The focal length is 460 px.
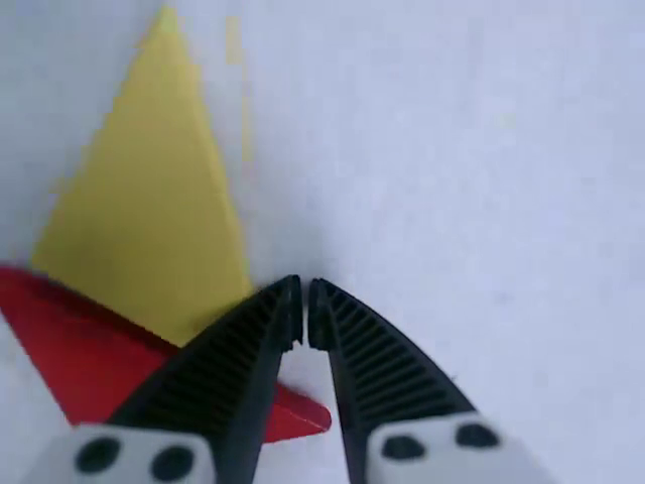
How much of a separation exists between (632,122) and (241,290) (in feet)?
0.325

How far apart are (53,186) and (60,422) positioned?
0.074 metres

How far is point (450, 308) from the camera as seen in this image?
0.403ft

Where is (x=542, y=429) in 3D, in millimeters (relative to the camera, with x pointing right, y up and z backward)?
(70, -59, -141)

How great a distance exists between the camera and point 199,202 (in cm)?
10.9

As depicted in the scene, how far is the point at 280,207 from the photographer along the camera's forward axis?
11.2 cm

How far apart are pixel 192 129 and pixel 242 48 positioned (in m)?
0.020

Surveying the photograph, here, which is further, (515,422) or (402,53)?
(515,422)

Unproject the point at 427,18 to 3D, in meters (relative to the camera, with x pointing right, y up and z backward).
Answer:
(0.023, 0.044, -0.094)

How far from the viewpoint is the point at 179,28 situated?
0.310 feet

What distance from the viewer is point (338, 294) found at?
0.357ft

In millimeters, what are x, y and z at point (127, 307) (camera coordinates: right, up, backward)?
(-49, -19, -120)

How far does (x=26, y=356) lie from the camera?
0.126 m

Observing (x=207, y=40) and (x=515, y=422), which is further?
(x=515, y=422)

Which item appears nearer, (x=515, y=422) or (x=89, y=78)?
(x=89, y=78)

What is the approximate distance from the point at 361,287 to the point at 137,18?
0.263 feet

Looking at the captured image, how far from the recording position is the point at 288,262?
118 millimetres

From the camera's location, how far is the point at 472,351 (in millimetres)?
128

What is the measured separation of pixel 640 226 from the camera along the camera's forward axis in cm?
11.1

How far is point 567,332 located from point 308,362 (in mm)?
72

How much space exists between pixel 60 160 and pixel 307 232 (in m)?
0.060
